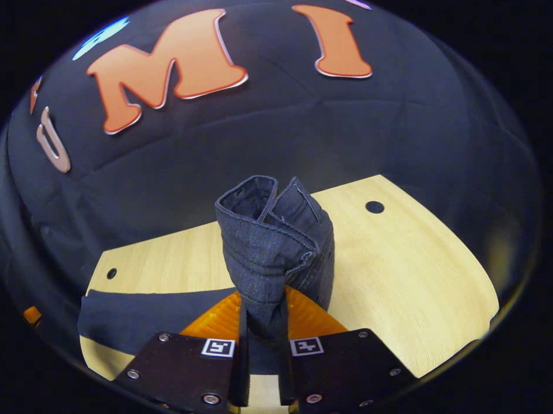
**Question:** Tell which is farther away: point <333, 175> or point <273, 88>.
**Answer:** point <333, 175>

**Question:** camera distance: point <356, 223> less than point <205, 223>? Reply YES or NO.
**Answer:** YES

**Question:** how far away is point <343, 254> from the camera in this shot
Use mm.
**Answer:** 367 mm

**Question:** What's the distance to point <260, 140> from the camera position in mm?
**Answer:** 408 mm

**Question:** Camera distance of point <249, 172> in mm?
**Answer:** 462 mm

